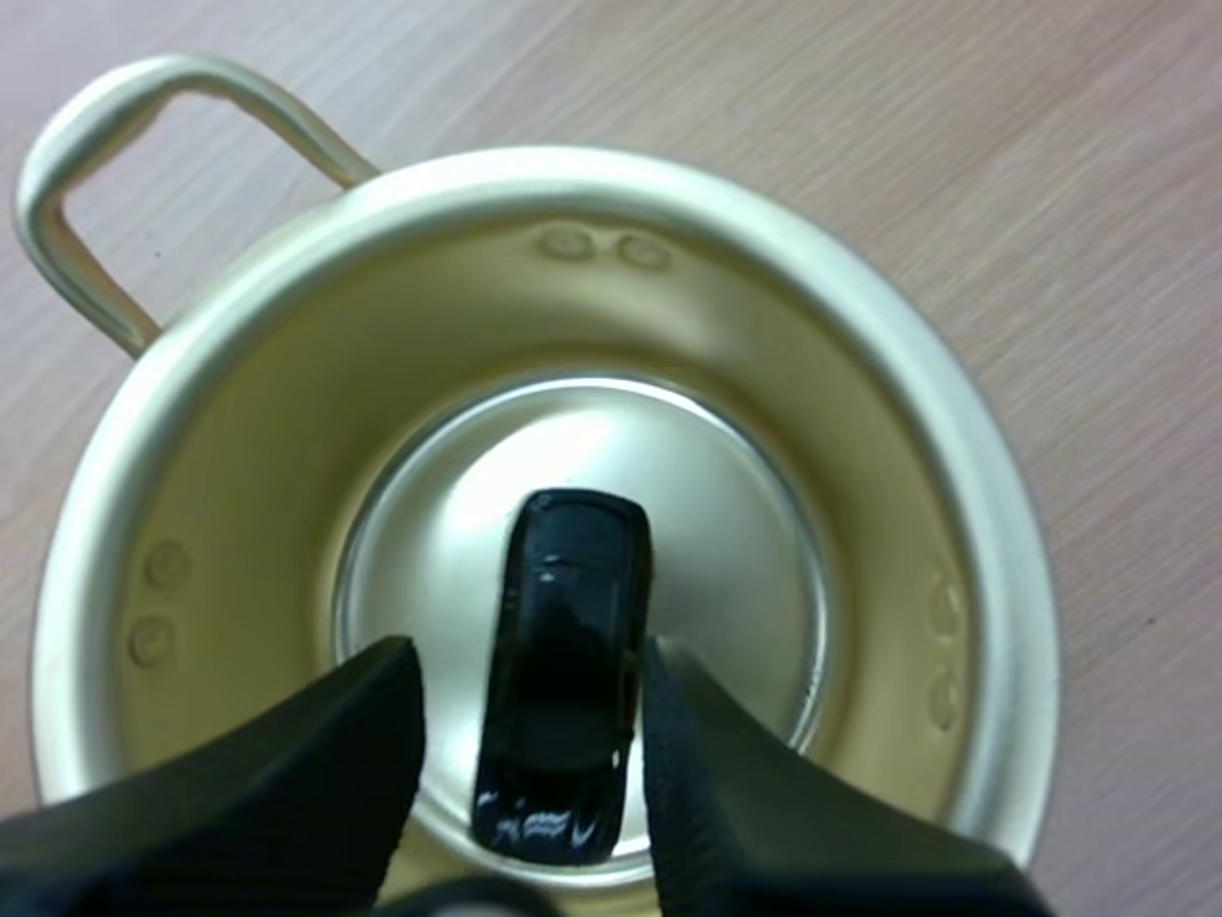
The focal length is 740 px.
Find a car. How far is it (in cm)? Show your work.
Position in the image: (564, 669)
Endpoints: (541, 862), (587, 492)
Span in pixels = √((587 - 541)² + (862 - 492)²) = 373 px
True span ≈ 6.0 cm
Distance = focal length · true span / span in pixels = 740 · 6.0 / 373 = 11.9 cm
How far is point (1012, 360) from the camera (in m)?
0.183
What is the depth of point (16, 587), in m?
0.209
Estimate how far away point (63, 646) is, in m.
0.123
